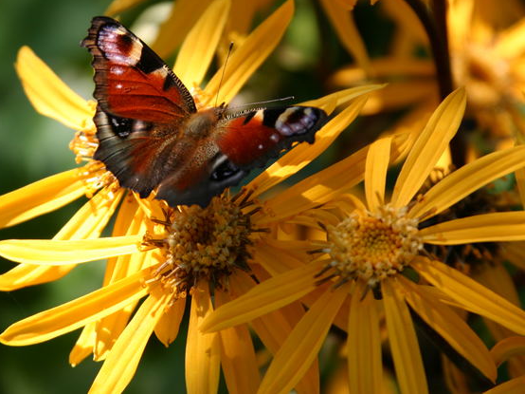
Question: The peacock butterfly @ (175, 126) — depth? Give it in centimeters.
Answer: 29.2

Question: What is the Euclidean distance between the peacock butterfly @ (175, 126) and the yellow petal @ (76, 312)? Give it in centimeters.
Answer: 4.9

